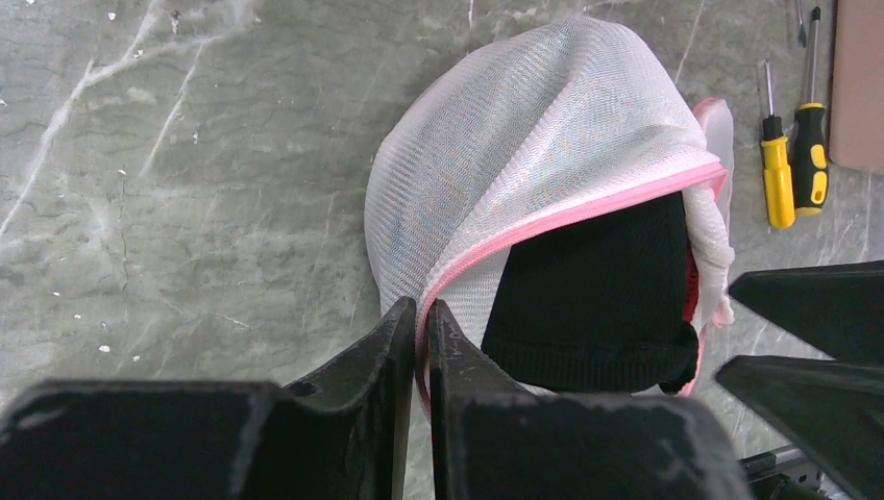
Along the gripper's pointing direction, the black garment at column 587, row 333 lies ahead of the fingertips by 1 centimeter.
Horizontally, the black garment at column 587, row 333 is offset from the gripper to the right.
